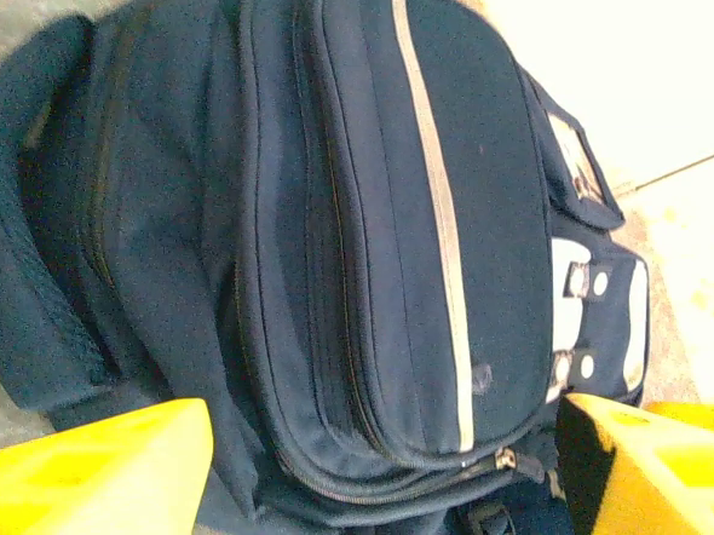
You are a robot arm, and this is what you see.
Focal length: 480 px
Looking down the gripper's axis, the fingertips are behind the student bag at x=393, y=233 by 10 cm.
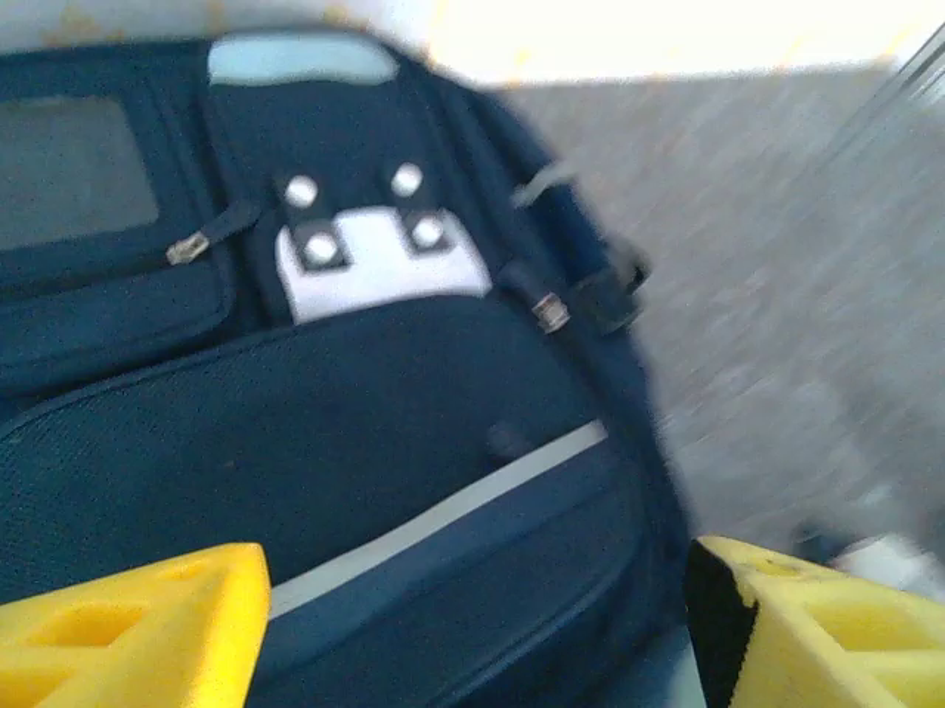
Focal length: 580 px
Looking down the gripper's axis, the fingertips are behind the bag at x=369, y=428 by 13 cm.
